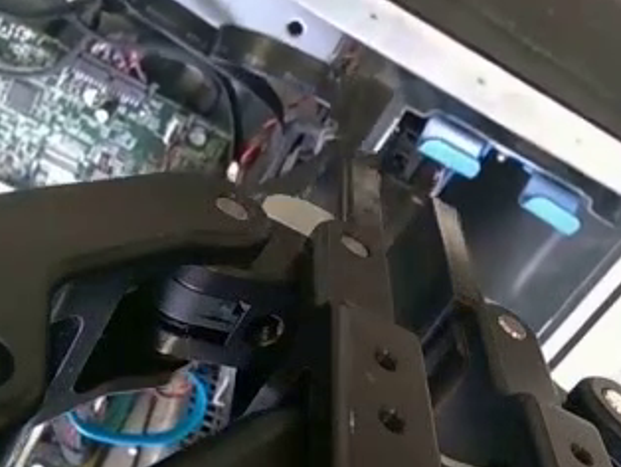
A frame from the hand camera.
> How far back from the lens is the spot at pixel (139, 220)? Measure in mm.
103
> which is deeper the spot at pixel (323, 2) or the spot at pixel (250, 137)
spot at pixel (250, 137)
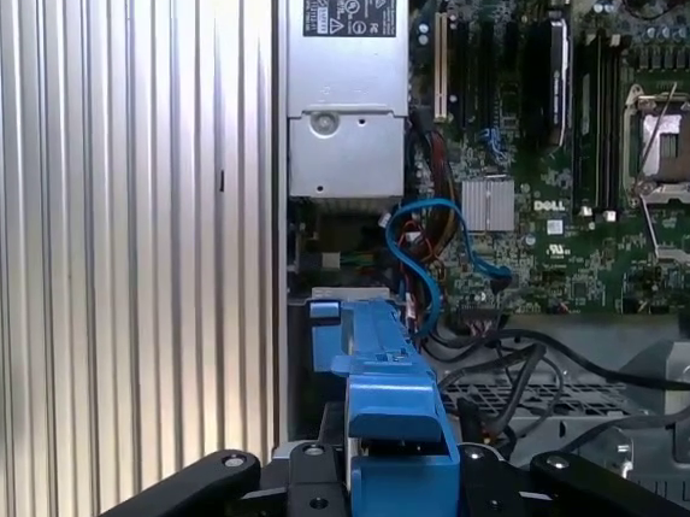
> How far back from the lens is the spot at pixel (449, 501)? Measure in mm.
95
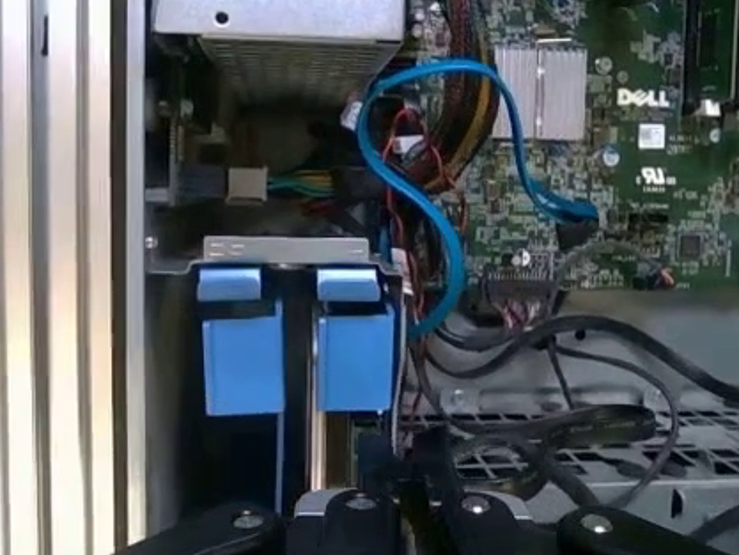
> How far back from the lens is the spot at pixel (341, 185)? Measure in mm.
266
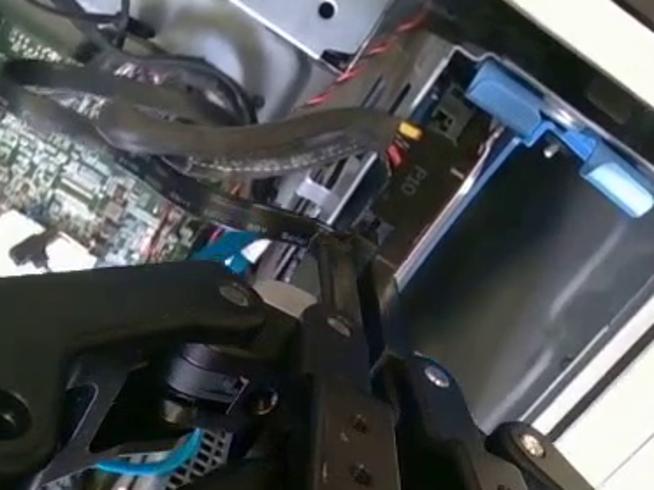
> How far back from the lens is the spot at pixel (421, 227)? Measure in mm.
170
